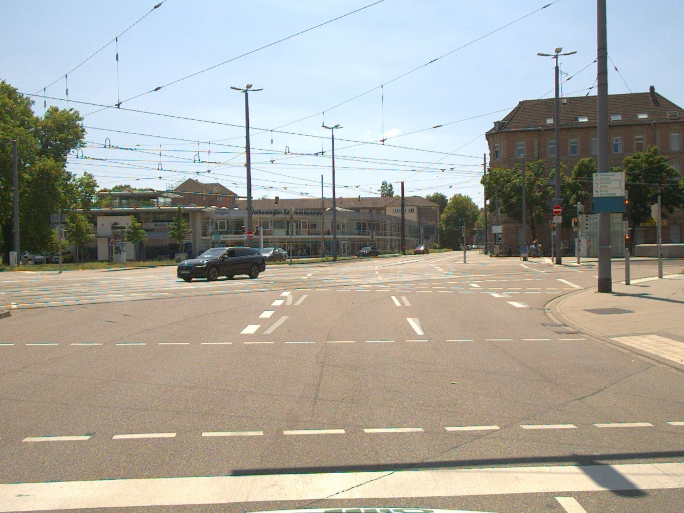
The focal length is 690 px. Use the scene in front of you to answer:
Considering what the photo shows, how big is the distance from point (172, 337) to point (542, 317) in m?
8.39

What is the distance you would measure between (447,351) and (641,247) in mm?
66050

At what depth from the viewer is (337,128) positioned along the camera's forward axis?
77674 millimetres

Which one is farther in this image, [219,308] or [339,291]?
[339,291]

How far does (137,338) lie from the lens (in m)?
12.2

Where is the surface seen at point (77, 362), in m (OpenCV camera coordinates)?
(-3.63, 1.39, 9.48)

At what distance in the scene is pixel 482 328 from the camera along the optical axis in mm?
13769

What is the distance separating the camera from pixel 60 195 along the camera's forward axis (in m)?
73.0

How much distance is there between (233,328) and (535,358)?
6206 mm

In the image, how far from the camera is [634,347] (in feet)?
36.5

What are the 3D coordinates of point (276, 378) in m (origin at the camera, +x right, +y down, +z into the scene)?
(-0.78, 1.39, 8.25)

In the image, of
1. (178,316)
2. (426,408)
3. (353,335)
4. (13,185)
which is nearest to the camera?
(426,408)

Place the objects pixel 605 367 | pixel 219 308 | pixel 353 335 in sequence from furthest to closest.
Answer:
1. pixel 219 308
2. pixel 353 335
3. pixel 605 367

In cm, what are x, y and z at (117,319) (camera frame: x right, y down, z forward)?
(-492, 132, 1513)

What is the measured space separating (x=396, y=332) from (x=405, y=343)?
1551mm

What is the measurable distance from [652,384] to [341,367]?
3771 mm

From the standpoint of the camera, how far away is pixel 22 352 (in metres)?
10.4

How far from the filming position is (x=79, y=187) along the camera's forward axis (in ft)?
256

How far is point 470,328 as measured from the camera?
13.7 m

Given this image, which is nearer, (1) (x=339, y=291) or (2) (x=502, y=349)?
(2) (x=502, y=349)

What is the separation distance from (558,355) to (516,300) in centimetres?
994

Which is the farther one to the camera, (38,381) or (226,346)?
(226,346)

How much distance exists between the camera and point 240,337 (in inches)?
486
